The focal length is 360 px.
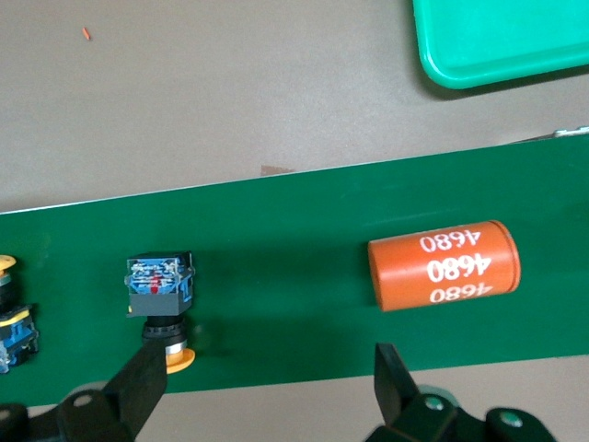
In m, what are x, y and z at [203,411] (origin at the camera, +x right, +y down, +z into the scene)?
(-0.089, 0.181, 0.340)

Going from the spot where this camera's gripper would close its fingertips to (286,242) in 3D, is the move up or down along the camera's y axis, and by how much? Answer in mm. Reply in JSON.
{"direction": "up", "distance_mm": 46}

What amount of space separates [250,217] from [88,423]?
15.8 cm

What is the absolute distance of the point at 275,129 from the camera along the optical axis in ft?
1.008

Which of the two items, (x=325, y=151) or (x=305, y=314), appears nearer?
(x=305, y=314)

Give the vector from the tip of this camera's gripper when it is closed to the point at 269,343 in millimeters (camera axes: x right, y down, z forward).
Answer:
(-9, 26, 86)

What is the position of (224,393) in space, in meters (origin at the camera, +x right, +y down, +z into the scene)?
(-0.069, 0.163, 0.337)

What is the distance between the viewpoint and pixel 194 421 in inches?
13.46

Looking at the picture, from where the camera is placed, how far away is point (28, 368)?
0.860 ft

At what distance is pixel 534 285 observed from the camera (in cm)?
23.6

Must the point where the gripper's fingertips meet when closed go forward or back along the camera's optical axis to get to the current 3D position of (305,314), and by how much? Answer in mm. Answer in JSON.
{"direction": "forward", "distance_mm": 82}

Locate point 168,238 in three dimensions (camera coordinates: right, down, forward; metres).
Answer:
(-0.088, 0.011, 0.246)

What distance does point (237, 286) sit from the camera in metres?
0.247

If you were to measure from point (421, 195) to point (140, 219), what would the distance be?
0.191m

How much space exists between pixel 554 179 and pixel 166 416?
38.3cm

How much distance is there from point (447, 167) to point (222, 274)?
0.167m

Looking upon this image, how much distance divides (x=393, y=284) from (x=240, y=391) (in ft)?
0.692

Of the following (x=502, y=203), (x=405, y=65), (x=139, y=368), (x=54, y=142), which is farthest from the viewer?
(x=54, y=142)

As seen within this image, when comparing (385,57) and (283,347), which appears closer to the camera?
(283,347)

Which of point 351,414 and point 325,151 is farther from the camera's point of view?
point 351,414

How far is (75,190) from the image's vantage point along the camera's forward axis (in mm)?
323

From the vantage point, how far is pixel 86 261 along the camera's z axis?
0.250m

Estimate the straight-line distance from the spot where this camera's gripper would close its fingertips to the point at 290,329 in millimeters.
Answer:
85

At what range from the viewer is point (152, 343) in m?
0.142

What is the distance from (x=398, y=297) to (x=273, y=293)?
85 millimetres

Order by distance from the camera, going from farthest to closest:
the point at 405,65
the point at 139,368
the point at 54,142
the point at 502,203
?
the point at 54,142 → the point at 405,65 → the point at 502,203 → the point at 139,368

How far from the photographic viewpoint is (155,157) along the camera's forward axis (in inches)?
12.44
